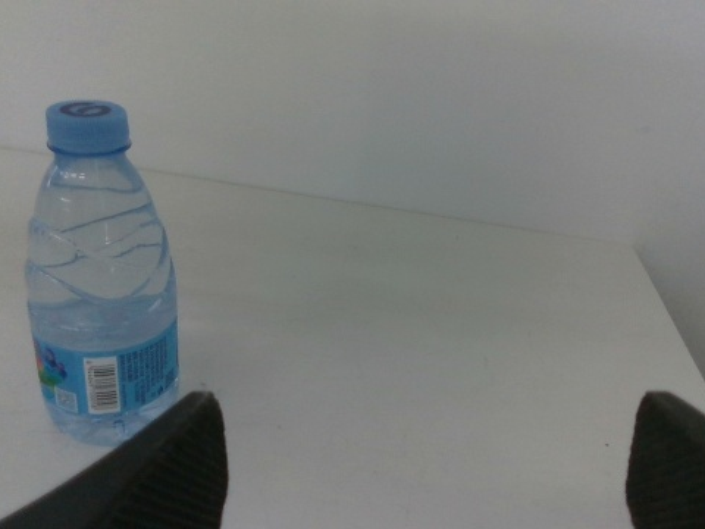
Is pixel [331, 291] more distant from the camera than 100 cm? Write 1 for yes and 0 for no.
0

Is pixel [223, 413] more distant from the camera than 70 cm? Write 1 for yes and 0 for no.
0

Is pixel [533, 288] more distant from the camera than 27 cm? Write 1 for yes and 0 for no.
1

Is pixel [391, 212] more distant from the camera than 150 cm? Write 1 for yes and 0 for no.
0

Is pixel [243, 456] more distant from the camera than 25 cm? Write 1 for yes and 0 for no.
1

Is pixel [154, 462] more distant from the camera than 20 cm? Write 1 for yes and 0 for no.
0

